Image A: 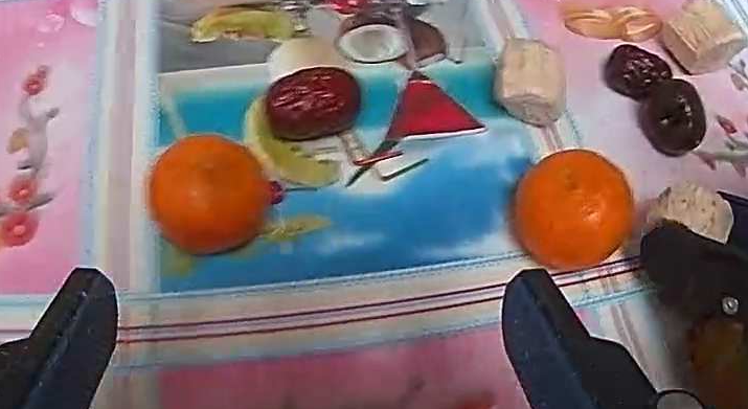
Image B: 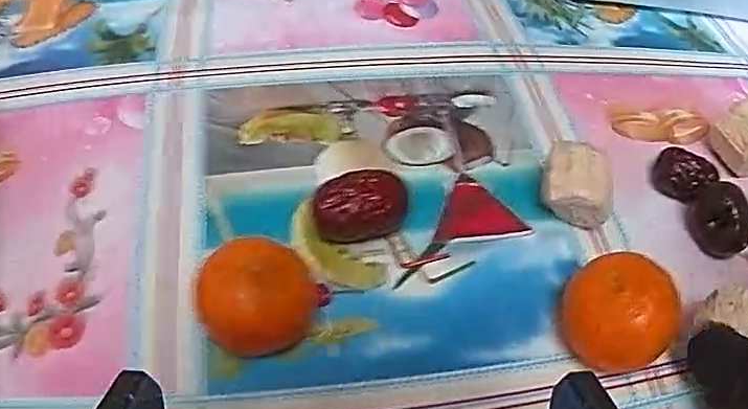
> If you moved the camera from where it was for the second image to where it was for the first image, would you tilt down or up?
down
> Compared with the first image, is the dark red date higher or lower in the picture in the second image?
lower
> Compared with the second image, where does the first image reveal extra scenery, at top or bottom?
bottom
